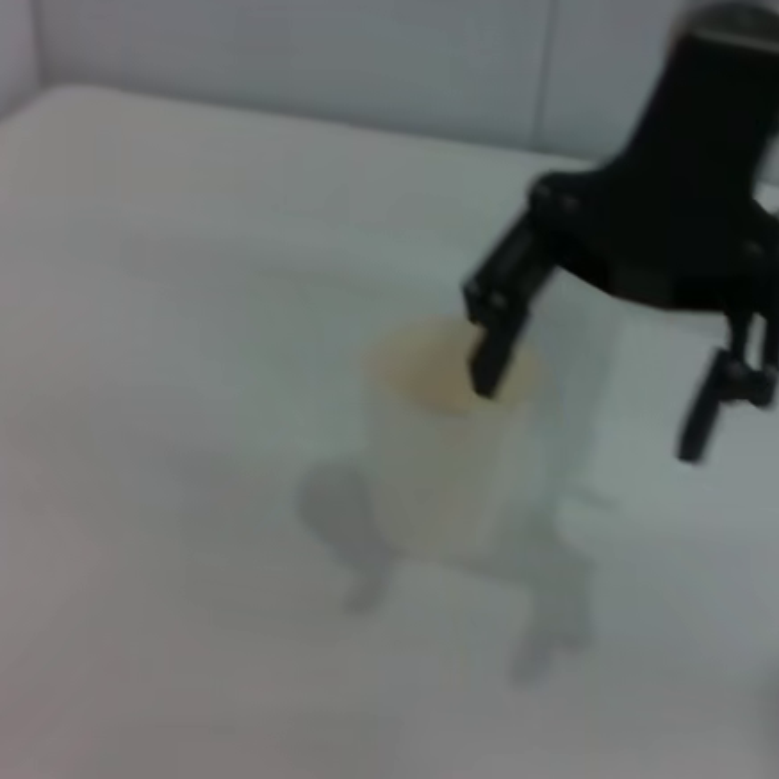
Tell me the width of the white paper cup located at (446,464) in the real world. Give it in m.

0.061 m

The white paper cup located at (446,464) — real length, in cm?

9.6 cm

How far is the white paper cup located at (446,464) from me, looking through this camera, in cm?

39.9 cm

